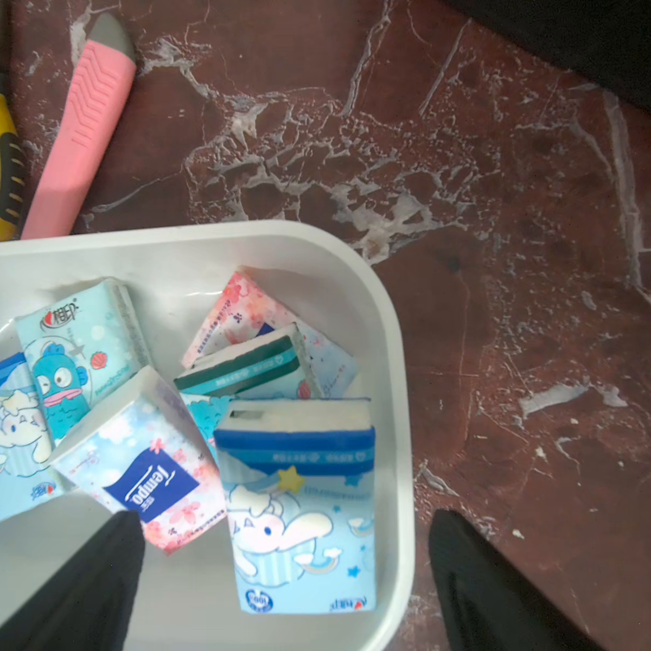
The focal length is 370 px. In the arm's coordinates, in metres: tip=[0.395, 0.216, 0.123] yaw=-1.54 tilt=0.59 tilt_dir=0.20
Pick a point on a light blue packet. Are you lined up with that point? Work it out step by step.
Light blue packet: pixel (296, 508)
Where the gripper would land: (294, 497)
Gap right in the picture: about 0.001 m
Gap up in the picture: about -0.004 m
Picture right, in the arm's axes = (cos(yaw), sin(yaw)) = (cos(-1.54), sin(-1.54)) = (0.031, -1.000)
Picture up, in the arm's axes = (-sin(yaw), cos(yaw)) = (1.000, 0.031)
Move = gap right * picture right + gap up * picture up = 0.001 * (0.031, -1.000) + (-0.004) * (1.000, 0.031) = (-0.004, -0.001) m
Target = tip + move = (0.395, 0.216) + (-0.004, -0.001) = (0.391, 0.215) m
Length of the move = sqrt((-0.004)^2 + (-0.001)^2) = 0.004 m
Lined up (within 0.02 m)? 0.004 < 0.02, so yes
